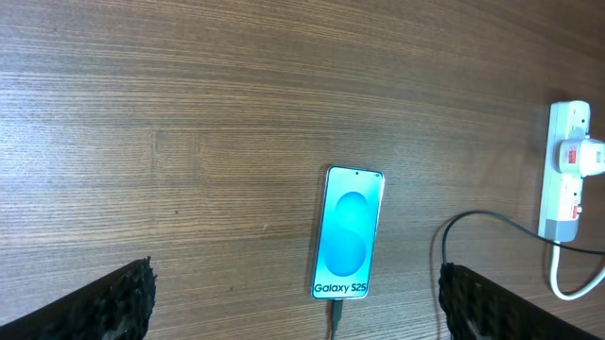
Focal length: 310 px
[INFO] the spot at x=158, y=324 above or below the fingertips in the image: below
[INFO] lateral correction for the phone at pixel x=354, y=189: right
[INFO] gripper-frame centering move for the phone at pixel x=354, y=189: 5.6 cm right, then 9.4 cm down
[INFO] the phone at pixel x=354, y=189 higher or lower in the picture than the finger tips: higher
